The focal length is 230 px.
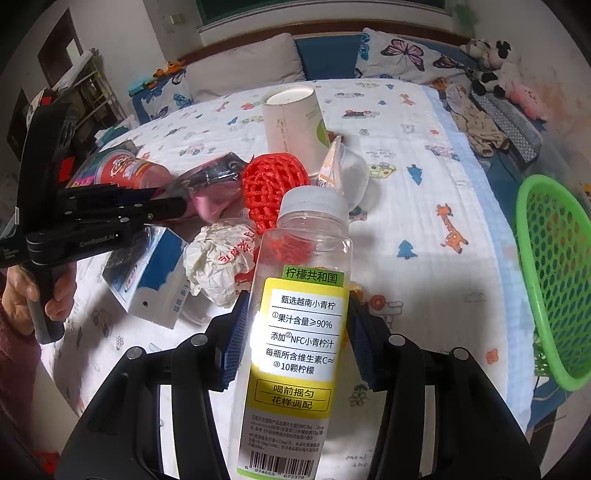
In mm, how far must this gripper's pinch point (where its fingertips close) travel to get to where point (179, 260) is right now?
86

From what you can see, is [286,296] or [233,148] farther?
[233,148]

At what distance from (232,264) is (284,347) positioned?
6.4cm

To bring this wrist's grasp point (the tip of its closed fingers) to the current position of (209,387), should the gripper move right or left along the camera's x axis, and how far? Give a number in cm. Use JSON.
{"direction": "left", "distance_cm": 3.2}

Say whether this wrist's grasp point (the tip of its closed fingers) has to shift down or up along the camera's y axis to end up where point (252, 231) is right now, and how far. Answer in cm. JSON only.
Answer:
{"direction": "up", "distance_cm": 4.1}

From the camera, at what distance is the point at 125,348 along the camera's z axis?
0.514 feet

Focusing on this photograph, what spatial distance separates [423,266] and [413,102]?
1.060 ft

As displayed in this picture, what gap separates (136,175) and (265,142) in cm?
17.6

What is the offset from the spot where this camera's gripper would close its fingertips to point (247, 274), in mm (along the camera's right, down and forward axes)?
(-32, -14, 8)

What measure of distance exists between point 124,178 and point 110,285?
150 mm

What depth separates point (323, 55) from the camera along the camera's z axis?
861 mm

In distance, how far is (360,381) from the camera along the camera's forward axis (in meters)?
0.12

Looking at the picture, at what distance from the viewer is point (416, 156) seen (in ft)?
0.75

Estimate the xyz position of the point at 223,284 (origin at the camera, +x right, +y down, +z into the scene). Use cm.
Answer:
(-4.4, 2.8, 12.9)

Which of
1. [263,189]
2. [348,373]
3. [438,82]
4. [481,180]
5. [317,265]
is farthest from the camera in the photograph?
[438,82]

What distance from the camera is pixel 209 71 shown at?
868mm

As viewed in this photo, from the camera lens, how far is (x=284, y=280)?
0.317ft

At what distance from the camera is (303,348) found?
8.3 centimetres

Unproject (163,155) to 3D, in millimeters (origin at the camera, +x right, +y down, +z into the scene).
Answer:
(-246, -153, 348)

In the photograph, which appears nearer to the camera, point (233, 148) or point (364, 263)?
point (364, 263)

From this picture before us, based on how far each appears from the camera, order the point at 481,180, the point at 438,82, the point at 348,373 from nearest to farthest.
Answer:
the point at 348,373 → the point at 481,180 → the point at 438,82

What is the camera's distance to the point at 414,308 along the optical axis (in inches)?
5.59

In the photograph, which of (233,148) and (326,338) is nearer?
(326,338)

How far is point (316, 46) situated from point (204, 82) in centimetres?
59.9

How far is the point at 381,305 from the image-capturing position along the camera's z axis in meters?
0.15

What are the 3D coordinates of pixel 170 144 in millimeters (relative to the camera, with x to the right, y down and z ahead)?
(-245, -182, 366)
